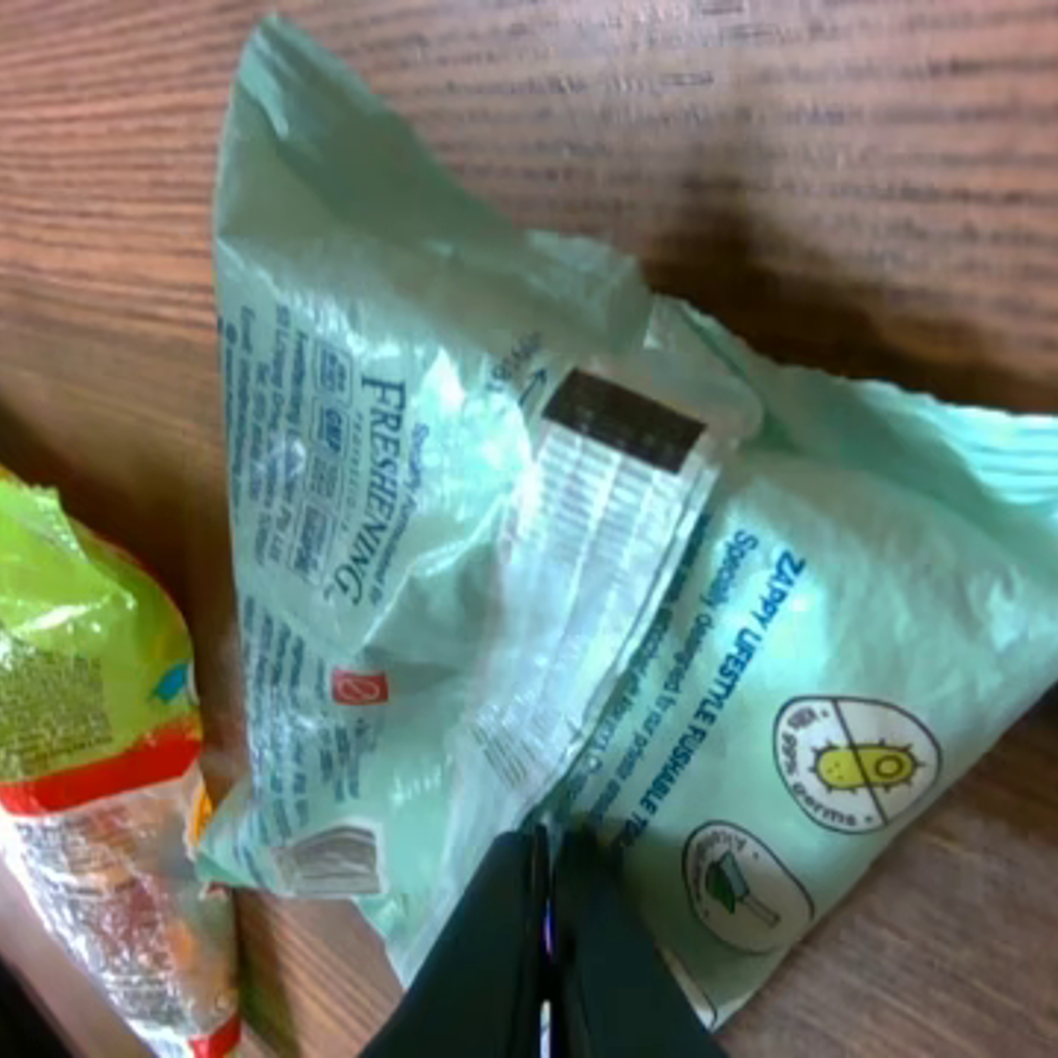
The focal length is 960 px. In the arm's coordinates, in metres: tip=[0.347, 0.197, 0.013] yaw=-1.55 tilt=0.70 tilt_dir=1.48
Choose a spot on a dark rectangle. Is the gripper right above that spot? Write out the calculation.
Dark rectangle: at (601, 409)
Spot straight below the gripper: (693, 758)
Error right in the picture ~ 0.010 m (as if seen from straight overhead; perspective puts the point's pixel left of the landing spot)
Error up in the picture ~ 0.051 m
Picture right, in the arm's axes = (cos(yaw), sin(yaw)) = (cos(-1.55), sin(-1.55)) = (0.021, -1.000)
Picture up, in the arm's axes = (-sin(yaw), cos(yaw)) = (1.000, 0.021)
Move = error right * picture right + error up * picture up = 0.010 * (0.021, -1.000) + 0.051 * (1.000, 0.021) = (0.051, -0.009) m
Target = tip + move = (0.347, 0.197) + (0.051, -0.009) = (0.398, 0.188) m
Length of the move = sqrt(0.051**2 + (-0.009)**2) = 0.052 m
Lined up (within 0.02 m)? 0.052 >= 0.02, so no
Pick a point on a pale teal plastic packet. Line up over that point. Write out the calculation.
Pale teal plastic packet: at (671, 589)
Spot straight below the gripper: (693, 758)
Error right in the picture ~ 0.016 m (as if seen from straight overhead; perspective puts the point's pixel left of the landing spot)
Error up in the picture ~ 0.038 m
Picture right, in the arm's axes = (cos(yaw), sin(yaw)) = (cos(-1.55), sin(-1.55)) = (0.021, -1.000)
Picture up, in the arm's axes = (-sin(yaw), cos(yaw)) = (1.000, 0.021)
Move = error right * picture right + error up * picture up = 0.016 * (0.021, -1.000) + 0.038 * (1.000, 0.021) = (0.038, -0.015) m
Target = tip + move = (0.347, 0.197) + (0.038, -0.015) = (0.385, 0.182) m
Length of the move = sqrt(0.038**2 + (-0.015)**2) = 0.041 m
Already lined up (within 0.02 m)? 0.041 >= 0.02, so no
